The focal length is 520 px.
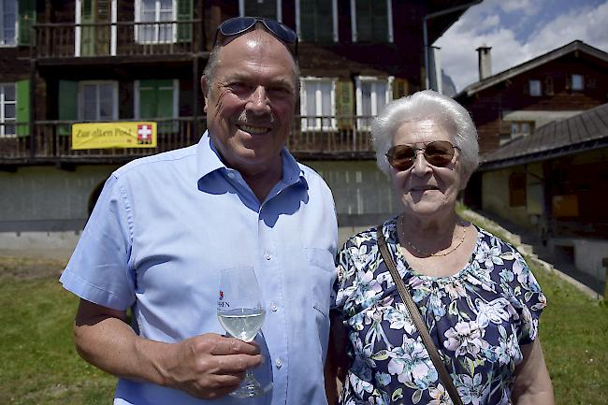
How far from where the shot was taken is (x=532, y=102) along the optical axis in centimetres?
2314

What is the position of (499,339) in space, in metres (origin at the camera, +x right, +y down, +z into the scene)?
(0.86, 0.60, 2.31)

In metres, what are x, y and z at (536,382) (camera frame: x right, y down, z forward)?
(1.10, 0.85, 2.49)

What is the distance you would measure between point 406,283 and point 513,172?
774 inches

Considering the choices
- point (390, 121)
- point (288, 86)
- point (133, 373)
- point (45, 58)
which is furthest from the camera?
point (45, 58)

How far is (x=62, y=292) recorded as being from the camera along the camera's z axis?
1250cm

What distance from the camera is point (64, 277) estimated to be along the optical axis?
2.02 m

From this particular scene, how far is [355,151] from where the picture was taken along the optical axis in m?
17.6

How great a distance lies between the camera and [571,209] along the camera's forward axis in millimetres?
16969

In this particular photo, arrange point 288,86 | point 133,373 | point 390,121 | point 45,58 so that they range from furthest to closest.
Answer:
point 45,58, point 390,121, point 288,86, point 133,373

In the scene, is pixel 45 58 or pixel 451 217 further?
pixel 45 58

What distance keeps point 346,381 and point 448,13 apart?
19.0 meters

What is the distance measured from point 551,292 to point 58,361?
10.9m

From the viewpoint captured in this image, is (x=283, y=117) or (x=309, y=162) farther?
(x=309, y=162)

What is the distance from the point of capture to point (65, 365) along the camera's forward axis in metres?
8.25

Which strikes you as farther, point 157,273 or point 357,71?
point 357,71

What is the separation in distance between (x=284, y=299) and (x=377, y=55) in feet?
57.2

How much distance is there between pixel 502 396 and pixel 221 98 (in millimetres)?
1817

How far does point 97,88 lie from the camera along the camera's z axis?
728 inches

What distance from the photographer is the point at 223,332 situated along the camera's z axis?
1.98 meters

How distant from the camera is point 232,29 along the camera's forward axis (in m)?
2.28

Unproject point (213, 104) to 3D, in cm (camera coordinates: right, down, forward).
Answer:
(-39, -43, 228)

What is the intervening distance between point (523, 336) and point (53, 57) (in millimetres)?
18433
